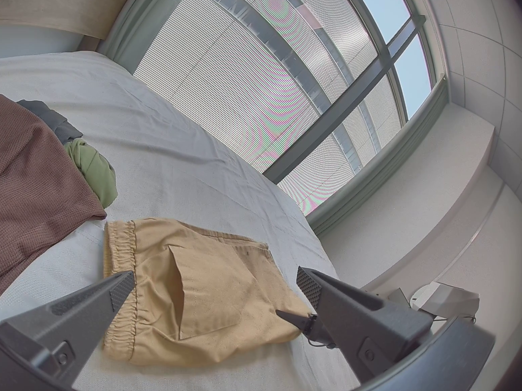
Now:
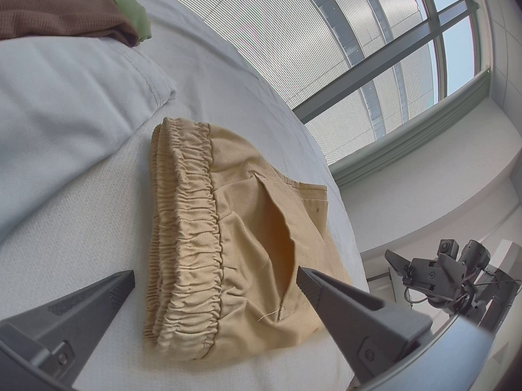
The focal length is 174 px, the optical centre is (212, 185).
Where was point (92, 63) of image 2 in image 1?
[81, 264]
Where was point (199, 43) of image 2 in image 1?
[165, 153]
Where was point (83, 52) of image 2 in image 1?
[72, 257]
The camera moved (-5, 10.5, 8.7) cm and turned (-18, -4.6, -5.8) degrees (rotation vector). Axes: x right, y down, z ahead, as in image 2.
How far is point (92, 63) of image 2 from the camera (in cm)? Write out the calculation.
In image 1: (81, 264)
Lens distortion: too large to triangulate
Depth: about 9.1 cm
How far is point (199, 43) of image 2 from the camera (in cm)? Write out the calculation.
In image 1: (165, 153)
Lens distortion: too large to triangulate
Depth: about 36.8 cm
